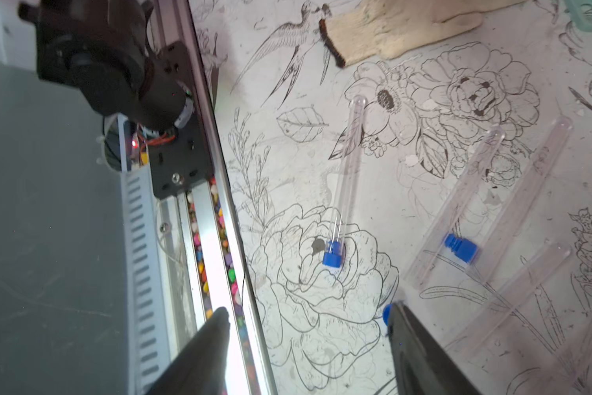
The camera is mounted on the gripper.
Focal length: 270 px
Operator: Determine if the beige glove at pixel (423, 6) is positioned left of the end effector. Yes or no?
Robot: no
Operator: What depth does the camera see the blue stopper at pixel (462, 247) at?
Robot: 20.9cm
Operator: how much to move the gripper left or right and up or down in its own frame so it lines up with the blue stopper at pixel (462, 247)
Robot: 11.8cm right, 5.6cm down
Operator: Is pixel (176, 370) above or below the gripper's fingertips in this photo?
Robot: below
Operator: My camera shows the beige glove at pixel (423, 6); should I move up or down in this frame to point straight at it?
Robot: up
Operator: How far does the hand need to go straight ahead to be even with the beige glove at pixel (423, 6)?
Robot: 26.1cm
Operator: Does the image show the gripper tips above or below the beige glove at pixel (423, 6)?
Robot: below
